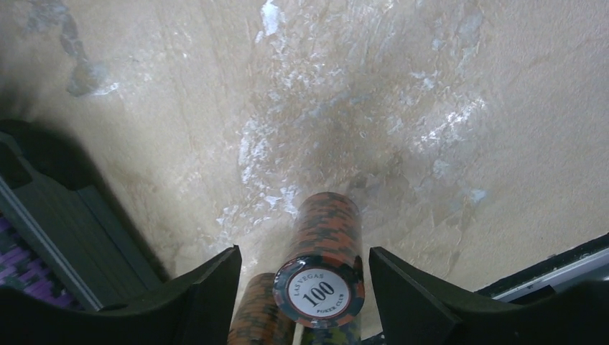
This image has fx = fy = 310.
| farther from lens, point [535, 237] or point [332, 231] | point [535, 237] |
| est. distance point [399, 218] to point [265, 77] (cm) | 11.3 |
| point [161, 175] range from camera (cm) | 19.6 |
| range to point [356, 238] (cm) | 14.3 |
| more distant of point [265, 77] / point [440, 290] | point [265, 77] |
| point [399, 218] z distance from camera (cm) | 18.9 |
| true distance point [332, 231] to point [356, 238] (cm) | 1.5 |
